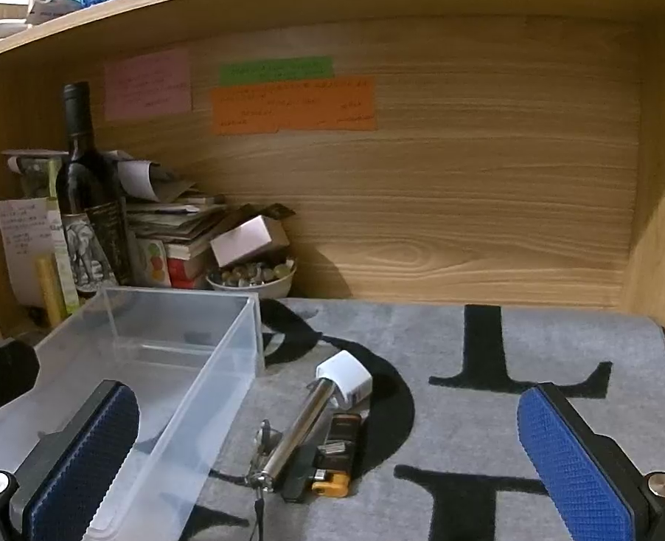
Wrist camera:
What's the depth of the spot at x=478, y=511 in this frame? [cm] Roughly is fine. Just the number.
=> 25
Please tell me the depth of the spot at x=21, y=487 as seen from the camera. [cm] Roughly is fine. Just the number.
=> 6
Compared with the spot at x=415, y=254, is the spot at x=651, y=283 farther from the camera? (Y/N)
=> N.
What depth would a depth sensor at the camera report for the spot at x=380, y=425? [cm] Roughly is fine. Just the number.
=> 34
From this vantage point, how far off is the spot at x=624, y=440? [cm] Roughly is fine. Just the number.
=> 28
